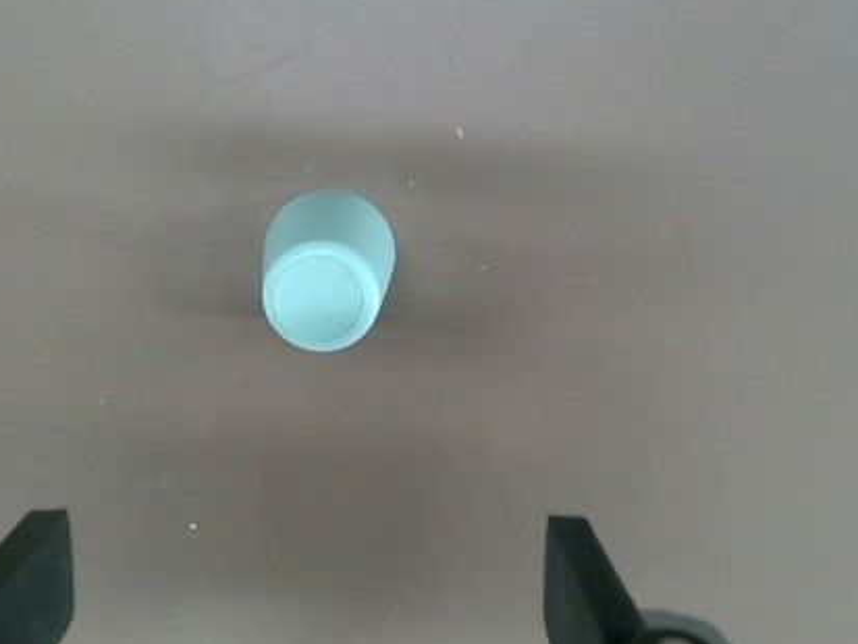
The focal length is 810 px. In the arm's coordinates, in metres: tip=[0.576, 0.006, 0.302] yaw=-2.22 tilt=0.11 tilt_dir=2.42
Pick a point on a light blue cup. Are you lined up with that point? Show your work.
Light blue cup: pixel (331, 250)
Going straight down, the gripper lands at: (347, 263)
Error right in the picture ≈ -0.007 m
Error up in the picture ≈ 0.006 m
Picture right, in the arm's axes = (cos(yaw), sin(yaw)) = (cos(-2.22), sin(-2.22)) = (-0.605, -0.797)
Picture up, in the arm's axes = (-sin(yaw), cos(yaw)) = (0.797, -0.605)
Move = error right × picture right + error up × picture up = -0.007 × (-0.605, -0.797) + 0.006 × (0.797, -0.605) = (0.009, 0.002) m
Goal = tip + move = (0.576, 0.006) + (0.009, 0.002) = (0.585, 0.008) m
Length of the move = √(0.009² + 0.002²) = 0.009 m
Lined up (within 0.02 m)? 0.009 < 0.02, so yes
